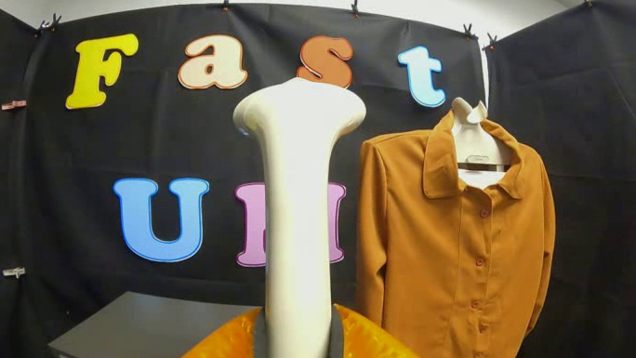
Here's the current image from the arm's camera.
(1) need distance the garment steamer near (298,220) to the brown shirt near (455,247)
A rough figure will do.
Solution: 438 mm
(2) need distance point (220,342) to point (223,318)
A rough figure will do.
Solution: 514 mm
(3) need distance point (116,130) to point (220,243)
A rough figure will do.
Solution: 538 mm
